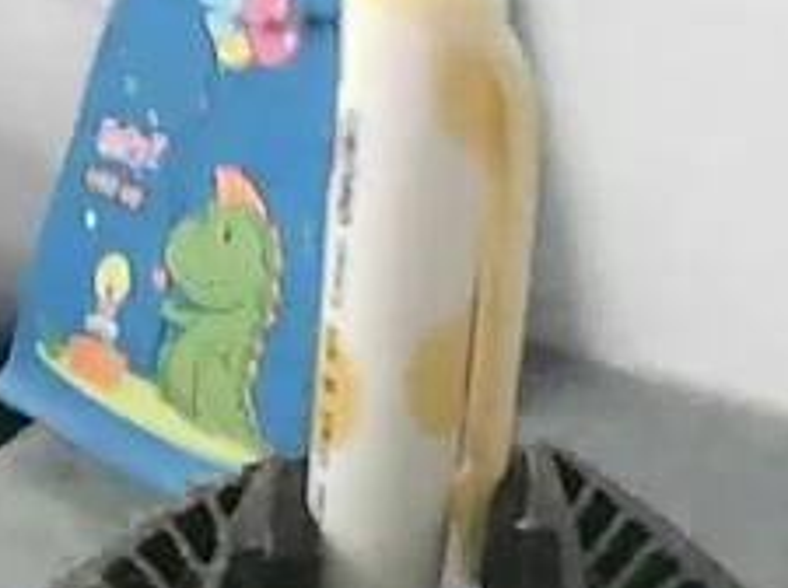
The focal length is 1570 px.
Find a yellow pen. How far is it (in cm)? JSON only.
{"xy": [397, 159], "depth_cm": 11.7}
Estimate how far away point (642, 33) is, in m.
0.60
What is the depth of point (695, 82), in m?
0.59
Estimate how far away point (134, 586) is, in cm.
10.9
